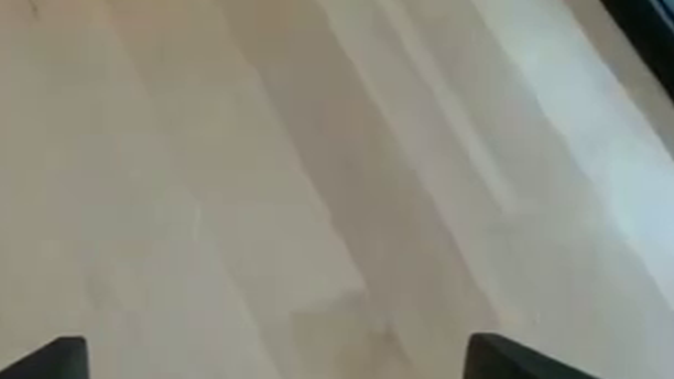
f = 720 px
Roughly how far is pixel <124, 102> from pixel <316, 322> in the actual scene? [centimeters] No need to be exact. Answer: 10 cm
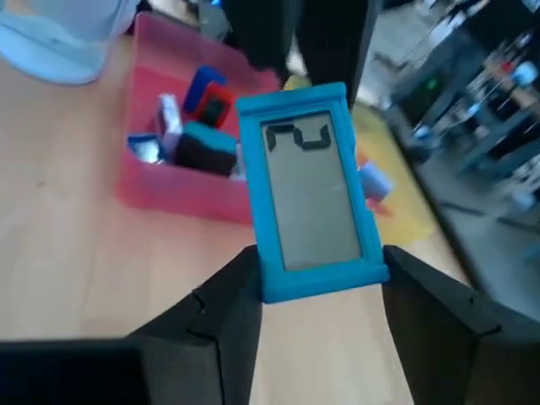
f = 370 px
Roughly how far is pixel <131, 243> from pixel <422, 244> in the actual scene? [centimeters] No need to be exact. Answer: 43 cm
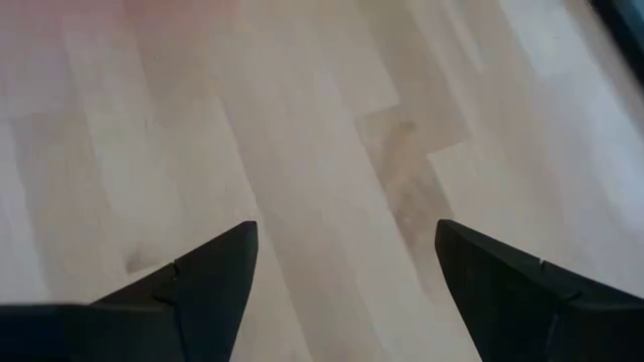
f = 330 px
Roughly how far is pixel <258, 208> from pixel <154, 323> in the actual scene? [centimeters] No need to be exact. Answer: 19 cm
